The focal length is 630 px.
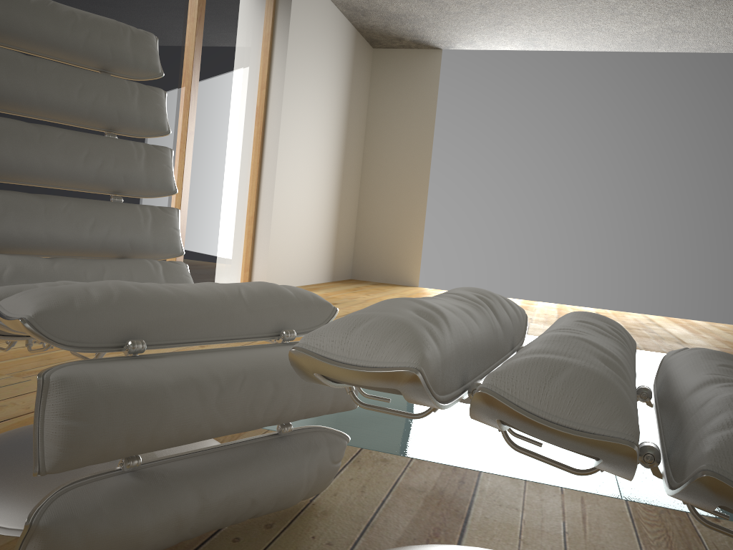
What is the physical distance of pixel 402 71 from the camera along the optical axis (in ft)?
21.7

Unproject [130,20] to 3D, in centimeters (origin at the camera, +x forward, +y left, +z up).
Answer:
(324, 120, 120)

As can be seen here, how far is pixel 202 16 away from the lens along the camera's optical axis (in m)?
3.82

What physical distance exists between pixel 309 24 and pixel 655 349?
347 cm

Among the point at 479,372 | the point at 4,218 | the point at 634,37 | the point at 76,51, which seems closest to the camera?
the point at 479,372

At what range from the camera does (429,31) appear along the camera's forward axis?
19.6ft

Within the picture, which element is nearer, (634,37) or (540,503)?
(540,503)

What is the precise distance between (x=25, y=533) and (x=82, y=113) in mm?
981

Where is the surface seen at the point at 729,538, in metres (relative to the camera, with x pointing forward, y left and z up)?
(1.19, -0.68, -0.53)

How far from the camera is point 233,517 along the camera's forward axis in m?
0.98

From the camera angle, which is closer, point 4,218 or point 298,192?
point 4,218

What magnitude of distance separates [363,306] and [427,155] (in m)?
2.64

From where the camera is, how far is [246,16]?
4.37 metres

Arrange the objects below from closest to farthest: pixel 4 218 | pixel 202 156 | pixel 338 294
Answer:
pixel 4 218 → pixel 202 156 → pixel 338 294

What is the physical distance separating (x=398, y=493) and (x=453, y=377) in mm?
739

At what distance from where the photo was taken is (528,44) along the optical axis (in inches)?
239

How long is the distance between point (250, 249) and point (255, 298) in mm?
3751

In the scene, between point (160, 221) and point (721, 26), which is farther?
point (721, 26)

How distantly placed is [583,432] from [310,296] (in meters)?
0.76

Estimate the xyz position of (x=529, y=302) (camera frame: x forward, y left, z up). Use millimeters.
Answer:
(6019, -1545, -442)

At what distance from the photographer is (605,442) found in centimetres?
45

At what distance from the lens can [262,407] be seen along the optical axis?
953 millimetres

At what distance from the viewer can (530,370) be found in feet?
1.63
